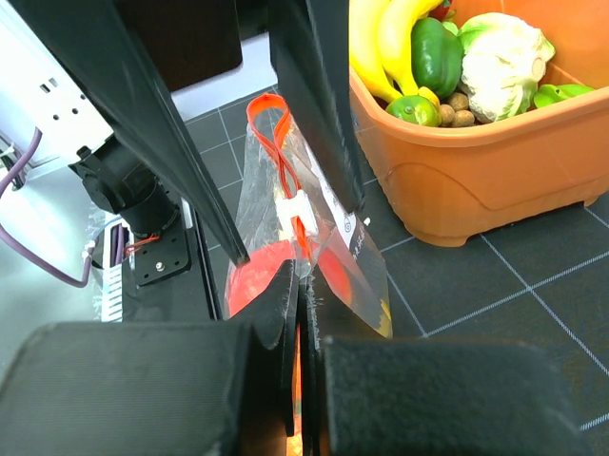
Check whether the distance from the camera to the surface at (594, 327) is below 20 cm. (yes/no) No.
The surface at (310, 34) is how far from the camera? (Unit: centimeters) About 10.9 cm.
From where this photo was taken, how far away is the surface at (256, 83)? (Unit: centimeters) About 70.8 cm.
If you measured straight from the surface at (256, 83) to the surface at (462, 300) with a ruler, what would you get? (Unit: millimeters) About 552 mm.
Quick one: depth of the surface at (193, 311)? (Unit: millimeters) About 413 mm.
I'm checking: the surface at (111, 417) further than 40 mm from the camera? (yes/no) No.
